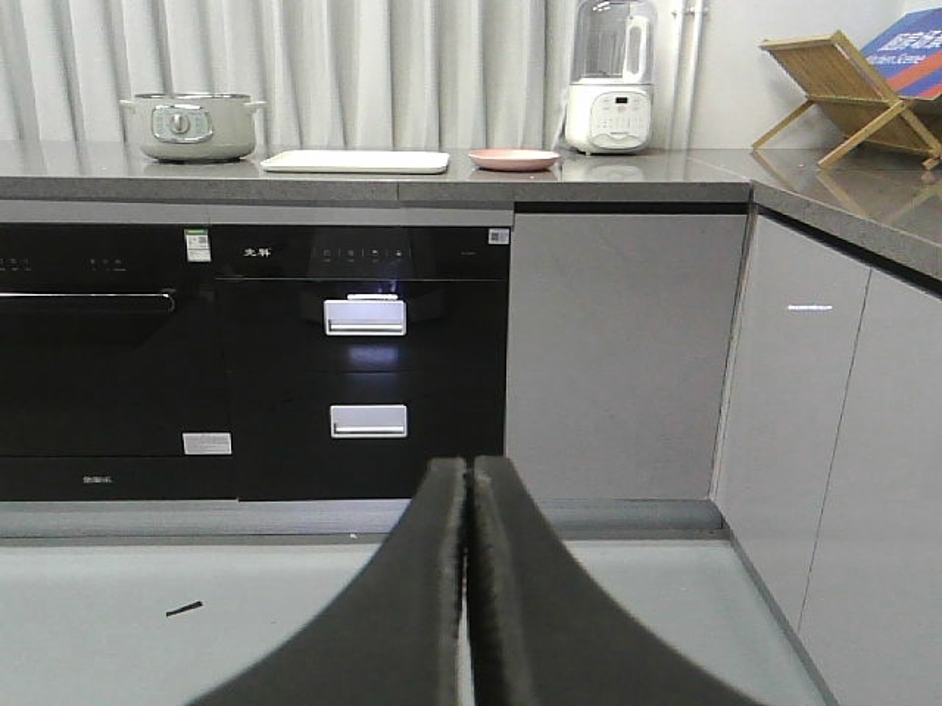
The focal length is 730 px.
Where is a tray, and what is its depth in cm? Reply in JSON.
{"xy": [355, 159], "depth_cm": 161.1}
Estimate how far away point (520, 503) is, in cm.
9.9
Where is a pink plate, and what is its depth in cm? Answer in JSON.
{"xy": [514, 159], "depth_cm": 149.0}
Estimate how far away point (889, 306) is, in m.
0.960
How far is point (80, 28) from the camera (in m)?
1.888
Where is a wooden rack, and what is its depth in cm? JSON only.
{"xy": [847, 94], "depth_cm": 168.2}
